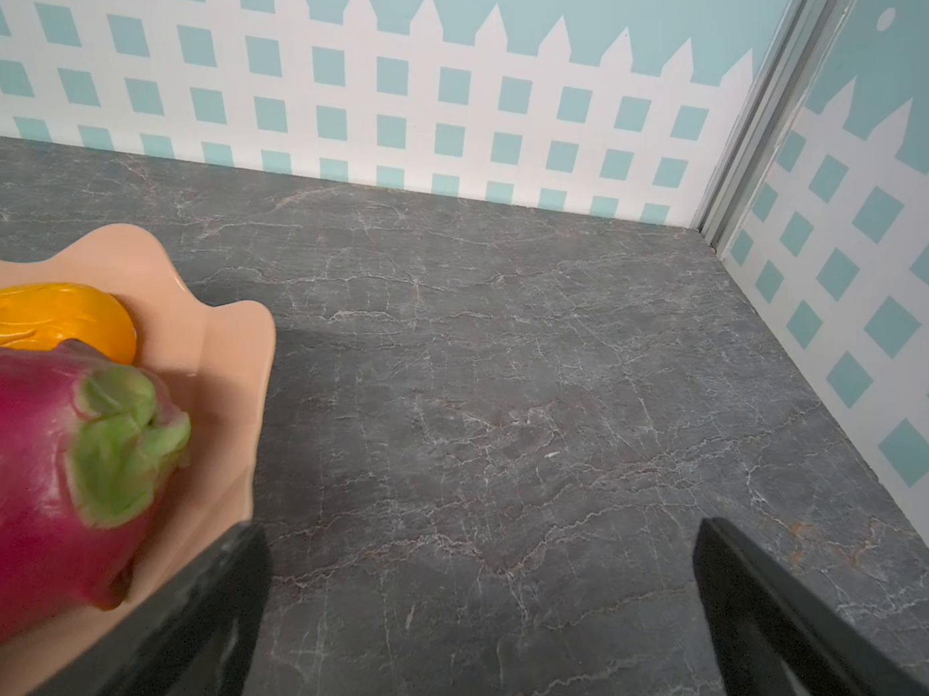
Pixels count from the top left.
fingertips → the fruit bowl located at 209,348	171 millimetres
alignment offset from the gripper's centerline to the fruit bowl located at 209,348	left 124 millimetres, then down 27 millimetres
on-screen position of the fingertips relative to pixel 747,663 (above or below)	above
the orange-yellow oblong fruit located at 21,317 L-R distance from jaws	left 187 millimetres
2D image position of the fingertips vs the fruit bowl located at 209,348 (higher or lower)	lower
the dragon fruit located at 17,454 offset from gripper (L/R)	left 122 millimetres
